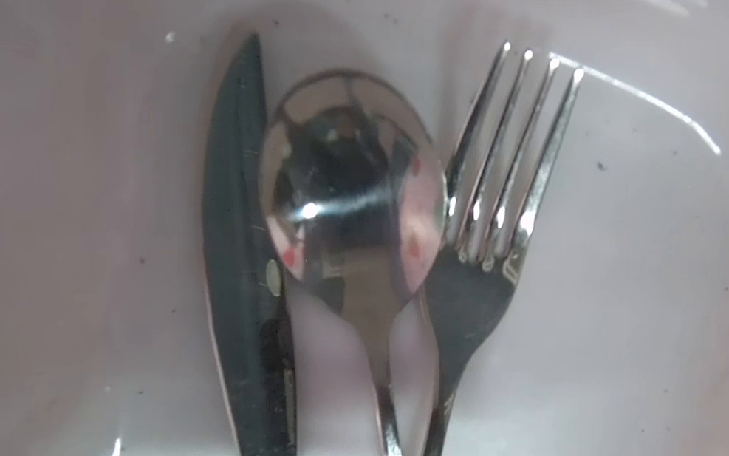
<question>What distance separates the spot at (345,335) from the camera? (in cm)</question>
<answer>Roughly 11.3 cm from the viewpoint.</answer>
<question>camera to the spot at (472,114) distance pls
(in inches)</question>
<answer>Approximately 4.2 in.</answer>
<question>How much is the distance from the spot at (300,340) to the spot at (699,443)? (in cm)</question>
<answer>Somewhere around 10.8 cm.</answer>
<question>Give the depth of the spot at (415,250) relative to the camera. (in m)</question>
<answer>The camera is 0.097 m from the spot at (415,250).</answer>
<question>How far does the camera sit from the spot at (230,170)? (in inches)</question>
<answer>Estimated at 4.2 in.</answer>
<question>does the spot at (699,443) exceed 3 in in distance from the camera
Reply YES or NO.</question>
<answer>YES.</answer>
